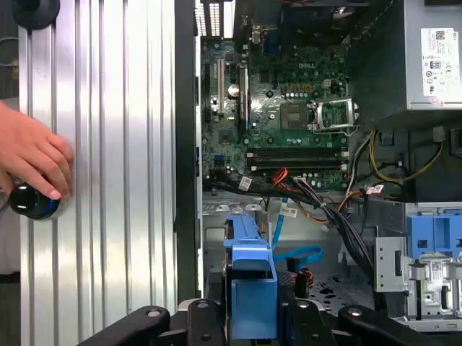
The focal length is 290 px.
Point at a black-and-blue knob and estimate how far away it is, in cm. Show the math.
Pixel: (33, 201)
Opposite edges: (26, 216), (39, 192)
Apparent size = √((39 - 26)² + (216 - 192)²) = 27 px
True size ≈ 4.1 cm
Depth = focal length × true size / apparent size = 290 × 4.1 / 27 = 44.0 cm
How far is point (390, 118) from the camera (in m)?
0.365
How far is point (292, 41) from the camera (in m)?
0.421
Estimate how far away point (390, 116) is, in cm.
35.6
